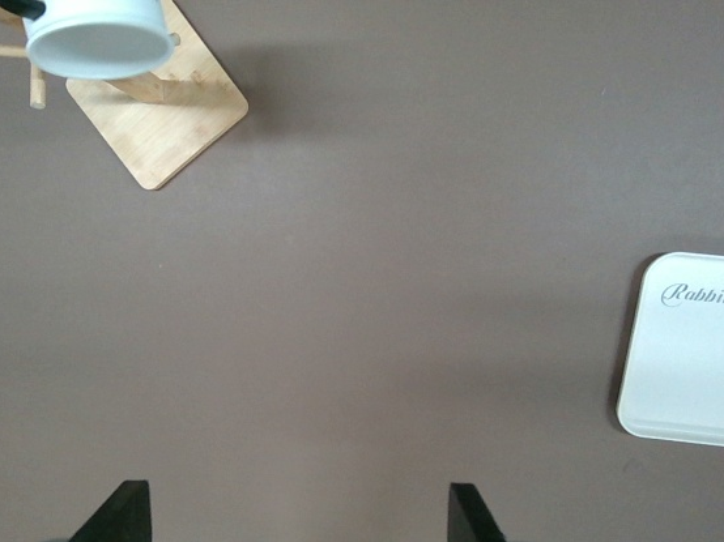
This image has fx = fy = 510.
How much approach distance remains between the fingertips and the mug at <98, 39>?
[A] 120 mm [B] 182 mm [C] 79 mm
B
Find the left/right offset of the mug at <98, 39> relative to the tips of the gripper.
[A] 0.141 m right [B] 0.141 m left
B
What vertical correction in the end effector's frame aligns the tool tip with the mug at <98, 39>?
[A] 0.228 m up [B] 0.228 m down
A
